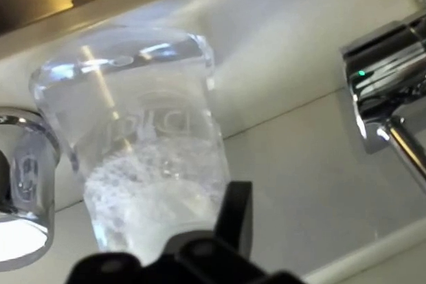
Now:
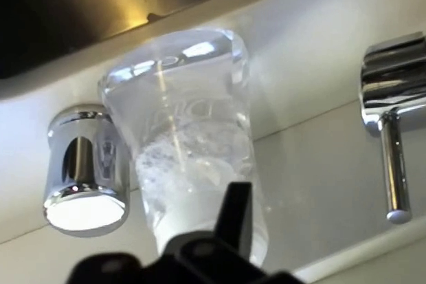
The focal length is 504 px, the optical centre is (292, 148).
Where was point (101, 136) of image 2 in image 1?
[19, 147]
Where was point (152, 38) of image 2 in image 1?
[84, 27]
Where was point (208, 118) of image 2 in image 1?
[150, 119]
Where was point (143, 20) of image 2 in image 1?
[67, 5]
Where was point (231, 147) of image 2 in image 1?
[181, 154]
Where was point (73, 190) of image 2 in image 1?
out of view
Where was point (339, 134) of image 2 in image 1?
[304, 135]
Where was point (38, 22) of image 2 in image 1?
out of view
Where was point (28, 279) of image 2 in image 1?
out of view
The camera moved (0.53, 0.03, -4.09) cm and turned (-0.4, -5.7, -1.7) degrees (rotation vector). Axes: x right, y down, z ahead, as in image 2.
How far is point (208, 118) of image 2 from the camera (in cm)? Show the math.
Match in image 1: (150, 119)
Lens distortion: small
Without the rotation = (150, 119) rotated by (0.4, 5.7, 1.7) degrees = (204, 113)
Shift in y = 113 - 118 = -5 px, too small to triangulate
Estimated depth ≈ 24.6 cm
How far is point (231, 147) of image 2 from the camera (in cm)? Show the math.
Match in image 1: (181, 154)
Lens distortion: small
Without the rotation = (181, 154) rotated by (0.4, 5.7, 1.7) degrees = (233, 148)
Shift in x = 233 - 231 = 2 px, too small to triangulate
Estimated depth ≈ 23.1 cm
